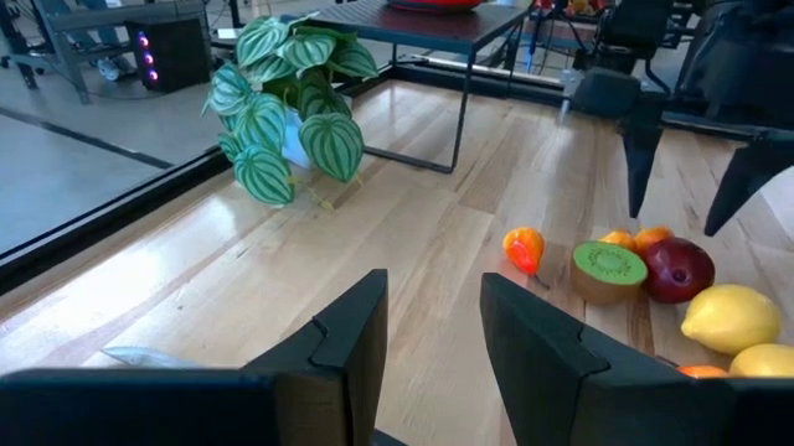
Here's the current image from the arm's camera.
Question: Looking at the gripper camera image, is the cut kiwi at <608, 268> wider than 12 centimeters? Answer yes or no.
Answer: No.

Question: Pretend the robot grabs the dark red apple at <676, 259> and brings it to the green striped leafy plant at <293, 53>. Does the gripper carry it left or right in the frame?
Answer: left

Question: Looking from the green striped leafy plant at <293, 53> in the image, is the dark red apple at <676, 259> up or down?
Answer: down

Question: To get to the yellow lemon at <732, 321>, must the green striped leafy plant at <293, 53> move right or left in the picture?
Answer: right

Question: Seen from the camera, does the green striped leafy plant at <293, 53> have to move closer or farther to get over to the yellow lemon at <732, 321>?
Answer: closer

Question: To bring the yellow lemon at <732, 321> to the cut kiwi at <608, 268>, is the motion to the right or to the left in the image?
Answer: left

